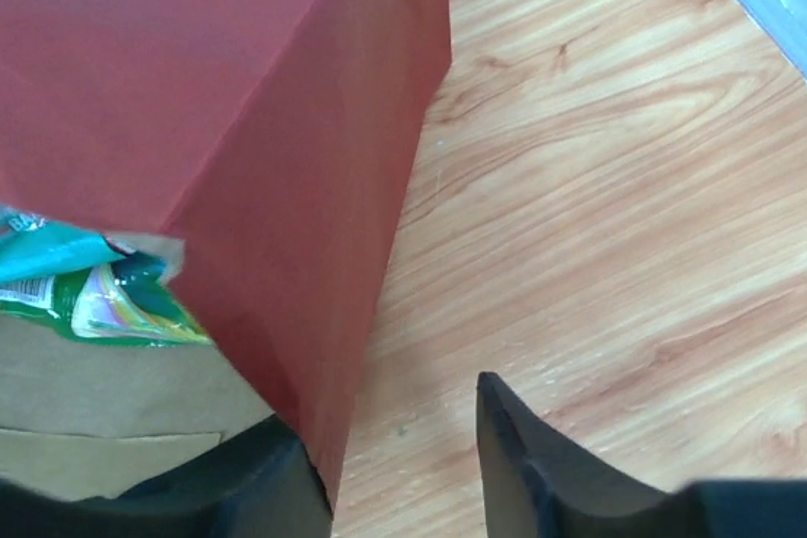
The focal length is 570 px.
**Question:** Robot, how far forward along the gripper's pointing direction is the green packet at pixel (114, 301) from your fingertips? Tell me briefly.
**Answer:** The green packet at pixel (114, 301): 0.083m.

**Question:** left shift needed to align gripper with the green packet at pixel (114, 301)? Reply YES or NO.
**Answer:** YES

